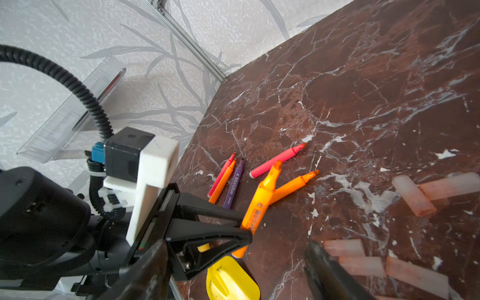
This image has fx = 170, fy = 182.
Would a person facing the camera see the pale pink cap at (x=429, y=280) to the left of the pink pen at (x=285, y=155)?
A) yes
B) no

A)

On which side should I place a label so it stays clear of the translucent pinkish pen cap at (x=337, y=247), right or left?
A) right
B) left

B)

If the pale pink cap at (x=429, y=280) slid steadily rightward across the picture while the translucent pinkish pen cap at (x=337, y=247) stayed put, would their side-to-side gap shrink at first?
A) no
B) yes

A)

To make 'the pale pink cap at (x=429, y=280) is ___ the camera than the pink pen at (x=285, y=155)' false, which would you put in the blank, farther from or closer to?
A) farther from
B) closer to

A)

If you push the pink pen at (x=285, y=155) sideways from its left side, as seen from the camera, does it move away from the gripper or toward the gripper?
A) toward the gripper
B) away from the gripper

B)

